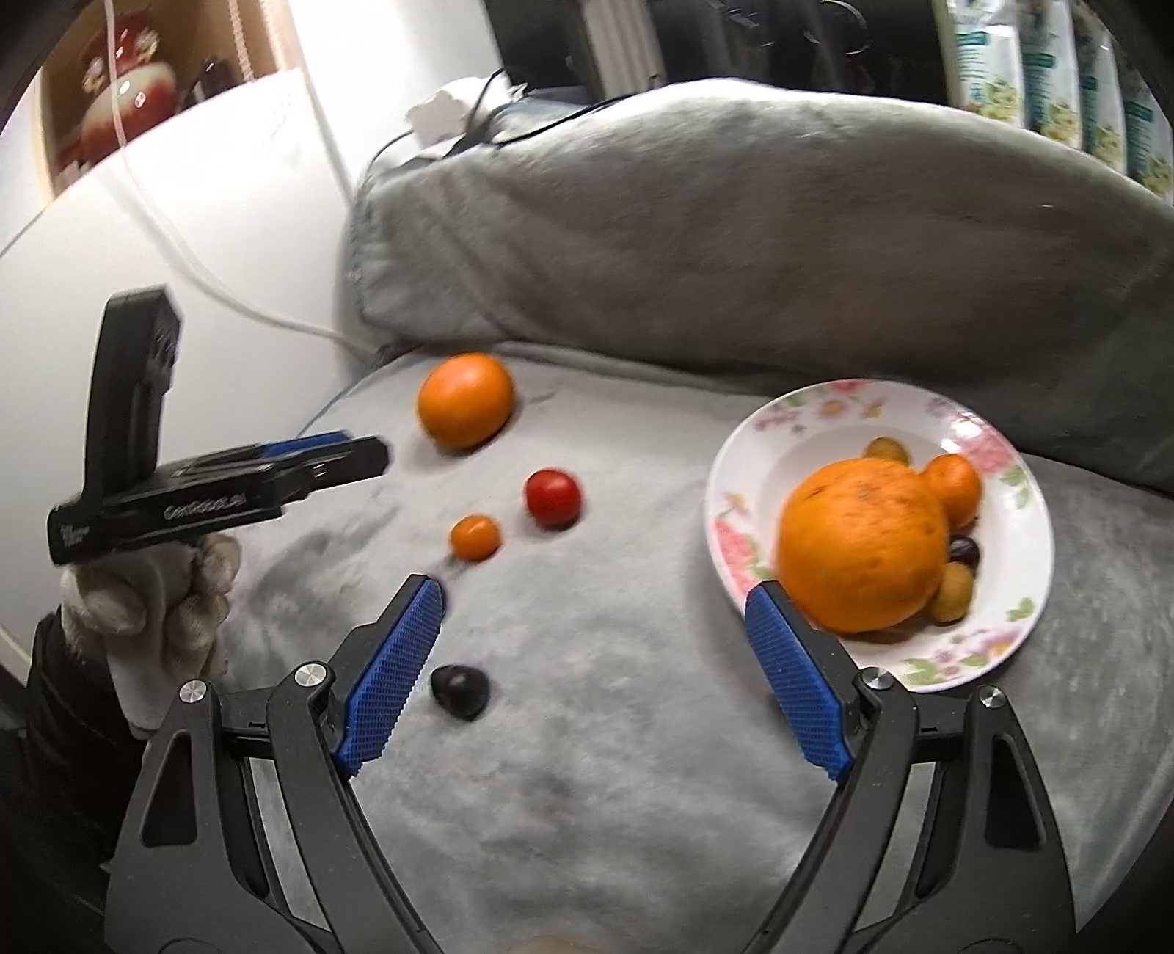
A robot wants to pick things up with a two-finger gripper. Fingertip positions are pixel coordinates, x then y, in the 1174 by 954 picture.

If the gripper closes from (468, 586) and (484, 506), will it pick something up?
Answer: Yes

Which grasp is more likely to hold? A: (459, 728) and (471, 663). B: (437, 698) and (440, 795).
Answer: A

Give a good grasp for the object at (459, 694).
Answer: [[459, 738], [470, 655]]

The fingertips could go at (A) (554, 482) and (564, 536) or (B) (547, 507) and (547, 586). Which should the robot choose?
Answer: A

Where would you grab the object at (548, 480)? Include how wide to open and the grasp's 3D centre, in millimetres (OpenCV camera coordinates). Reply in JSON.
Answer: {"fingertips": [[506, 513], [613, 509]], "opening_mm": 62, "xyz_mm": [-18, 26, 247]}

